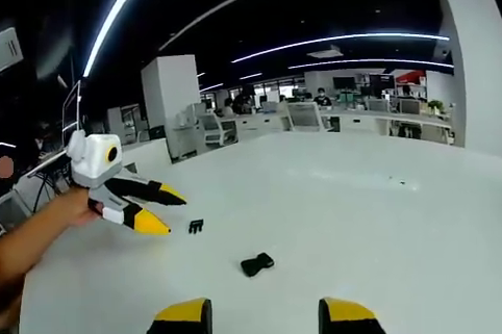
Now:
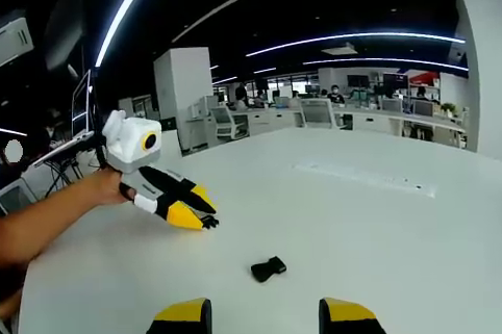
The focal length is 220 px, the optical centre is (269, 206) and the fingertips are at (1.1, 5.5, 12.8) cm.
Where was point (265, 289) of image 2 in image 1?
[255, 284]
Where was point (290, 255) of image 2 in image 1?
[278, 251]
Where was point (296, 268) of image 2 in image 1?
[285, 263]
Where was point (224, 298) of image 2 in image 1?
[216, 293]
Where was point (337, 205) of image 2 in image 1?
[324, 204]
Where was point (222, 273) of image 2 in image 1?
[213, 270]
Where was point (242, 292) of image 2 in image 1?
[235, 288]
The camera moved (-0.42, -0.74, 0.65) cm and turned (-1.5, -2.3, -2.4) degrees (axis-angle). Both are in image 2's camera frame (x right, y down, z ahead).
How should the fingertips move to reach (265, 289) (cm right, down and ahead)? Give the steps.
Match in image 1: (255, 284)
Lens distortion: too large to triangulate
Estimated depth ~ 18.8 cm
Right of the camera ~ -0.4 cm
Down from the camera ~ 7.5 cm
From the fingertips = (right, down, depth) - fingertips = (-0.4, 7.5, 18.8) - (1.1, 5.5, 12.8) = (-1.5, 2.0, 6.0) cm
If I closed now, would that point be between the fingertips? no
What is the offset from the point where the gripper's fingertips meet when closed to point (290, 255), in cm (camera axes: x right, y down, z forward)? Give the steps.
Match in image 1: (278, 251)
Lens distortion: small
Without the rotation = (278, 251) rotated by (1.5, 2.3, 2.4) degrees = (285, 246)
Shift in y = 246 - 255 = -9 px, too small to triangulate
Estimated depth ~ 22.7 cm
Right of the camera = (x - centre x) * depth / focal length = (290 - 269) * 22.7 / 220 = 2.2 cm
Down from the camera = (y - centre y) * depth / focal length = (255 - 206) * 22.7 / 220 = 5.1 cm
From the fingertips = (right, down, depth) - fingertips = (2.2, 5.1, 22.7) - (1.1, 5.5, 12.8) = (1.1, -0.4, 9.9) cm
If I closed now, would that point be between the fingertips? no
